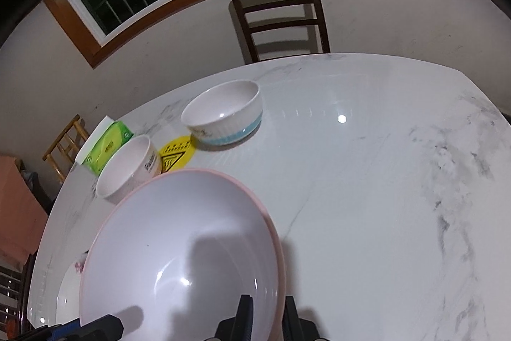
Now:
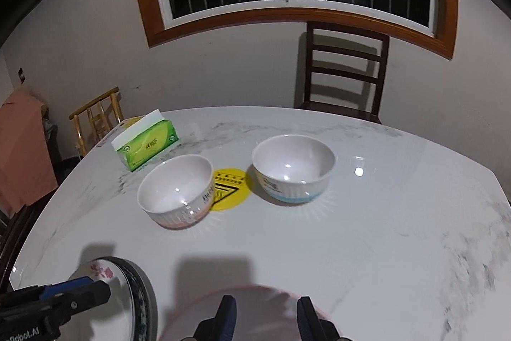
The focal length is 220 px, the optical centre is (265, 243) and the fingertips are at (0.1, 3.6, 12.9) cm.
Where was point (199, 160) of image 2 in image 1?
[140, 139]
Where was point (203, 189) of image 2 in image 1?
[143, 159]
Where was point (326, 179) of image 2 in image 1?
[250, 107]
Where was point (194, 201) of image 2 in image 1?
[137, 171]
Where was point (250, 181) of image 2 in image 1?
[194, 141]
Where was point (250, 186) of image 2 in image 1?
[195, 145]
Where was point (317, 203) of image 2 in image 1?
[258, 136]
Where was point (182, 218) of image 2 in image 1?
[132, 191]
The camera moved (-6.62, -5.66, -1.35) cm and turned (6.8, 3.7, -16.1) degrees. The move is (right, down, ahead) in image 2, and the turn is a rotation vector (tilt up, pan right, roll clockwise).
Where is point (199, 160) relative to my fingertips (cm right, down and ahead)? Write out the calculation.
In image 1: (140, 139)
Lens distortion: too large to triangulate
Depth ≈ 29.6 cm
Right of the camera ≈ -9.8 cm
Down from the camera ≈ -12.1 cm
Offset = (right, down, depth) − fingertips = (-9.8, -12.1, 29.6) − (0.1, 3.6, 12.9) = (-9.9, -15.7, 16.7) cm
Is that point where the fingertips would close? no
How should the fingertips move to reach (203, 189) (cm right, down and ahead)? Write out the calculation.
In image 1: (143, 159)
Lens distortion: too large to triangulate
Depth ≈ 25.3 cm
Right of the camera ≈ -7.5 cm
Down from the camera ≈ -6.6 cm
Offset = (right, down, depth) − fingertips = (-7.5, -6.6, 25.3) − (0.1, 3.6, 12.9) = (-7.6, -10.2, 12.4) cm
Is that point where the fingertips would close? no
